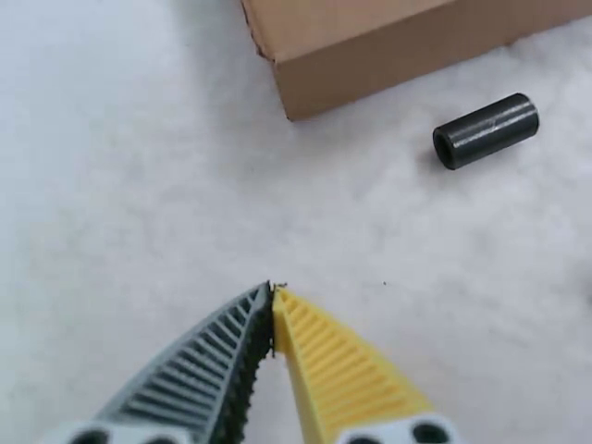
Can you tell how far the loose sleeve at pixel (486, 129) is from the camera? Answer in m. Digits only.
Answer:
0.16
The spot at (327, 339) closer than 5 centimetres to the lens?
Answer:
Nope
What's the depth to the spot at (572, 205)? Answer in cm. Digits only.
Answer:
16
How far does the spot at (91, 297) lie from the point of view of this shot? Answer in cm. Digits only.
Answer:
18
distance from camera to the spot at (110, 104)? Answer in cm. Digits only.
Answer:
21
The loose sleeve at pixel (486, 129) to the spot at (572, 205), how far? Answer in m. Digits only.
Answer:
0.04
